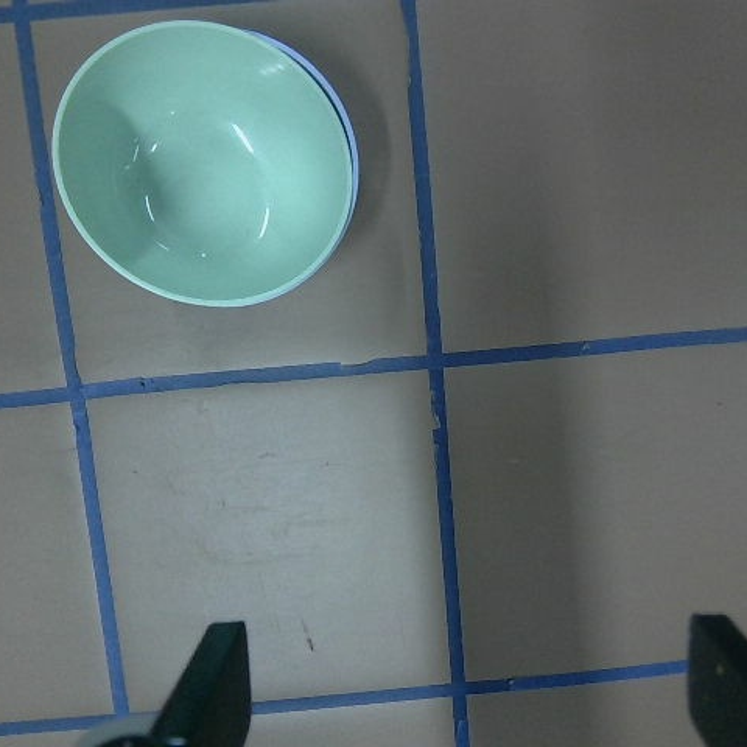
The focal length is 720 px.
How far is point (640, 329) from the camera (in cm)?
48.8
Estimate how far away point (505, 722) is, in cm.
52.5
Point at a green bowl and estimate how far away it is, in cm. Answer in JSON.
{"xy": [204, 167], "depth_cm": 45.2}
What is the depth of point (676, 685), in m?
0.525
